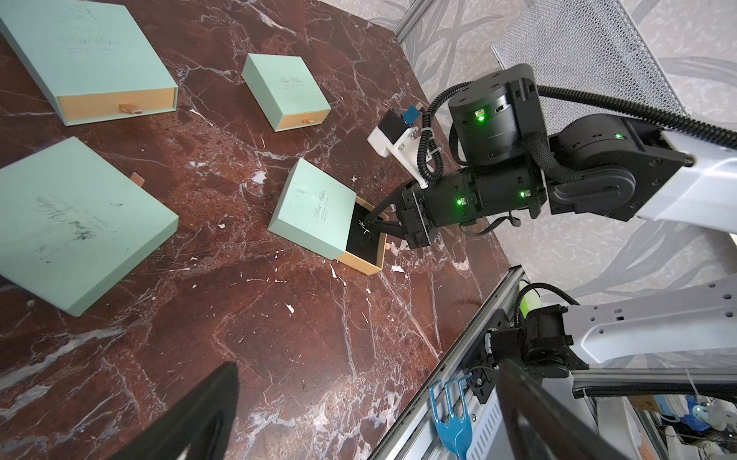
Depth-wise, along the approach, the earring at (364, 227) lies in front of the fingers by 27.7 centimetres.
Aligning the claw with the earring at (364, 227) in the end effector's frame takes 0.4 centimetres to the left and 8.0 centimetres down.
